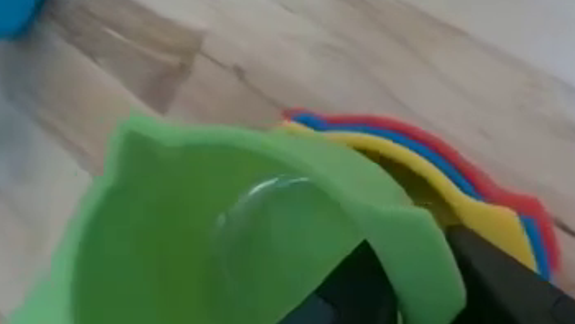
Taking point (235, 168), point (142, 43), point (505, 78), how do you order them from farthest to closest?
point (142, 43), point (505, 78), point (235, 168)

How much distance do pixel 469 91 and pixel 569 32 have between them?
3.5 centimetres

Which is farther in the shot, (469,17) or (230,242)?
(469,17)

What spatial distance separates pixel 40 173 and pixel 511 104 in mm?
224

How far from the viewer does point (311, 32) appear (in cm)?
19.8

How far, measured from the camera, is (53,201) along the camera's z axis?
271 millimetres

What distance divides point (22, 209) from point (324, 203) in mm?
212

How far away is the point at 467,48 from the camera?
165 mm

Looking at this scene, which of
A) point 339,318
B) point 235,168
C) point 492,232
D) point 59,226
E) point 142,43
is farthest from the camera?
point 59,226

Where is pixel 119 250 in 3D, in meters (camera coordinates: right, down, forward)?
(-0.035, 0.019, 0.121)

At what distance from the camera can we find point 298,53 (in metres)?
0.201

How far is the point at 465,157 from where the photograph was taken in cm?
16.3

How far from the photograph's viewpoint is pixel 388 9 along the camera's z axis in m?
0.181

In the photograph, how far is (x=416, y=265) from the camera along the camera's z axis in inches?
3.18

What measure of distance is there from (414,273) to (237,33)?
15.8 centimetres

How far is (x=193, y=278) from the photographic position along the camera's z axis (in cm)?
13.3

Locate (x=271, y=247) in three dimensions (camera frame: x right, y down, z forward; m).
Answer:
(-0.003, 0.020, 0.129)

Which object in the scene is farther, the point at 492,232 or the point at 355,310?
the point at 492,232

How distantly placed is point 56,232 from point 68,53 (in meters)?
0.085

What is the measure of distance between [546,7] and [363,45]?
0.204ft

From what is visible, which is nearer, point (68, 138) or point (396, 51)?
point (396, 51)

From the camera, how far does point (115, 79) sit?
0.833 feet

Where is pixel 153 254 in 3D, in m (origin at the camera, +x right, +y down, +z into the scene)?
(-0.030, 0.021, 0.127)
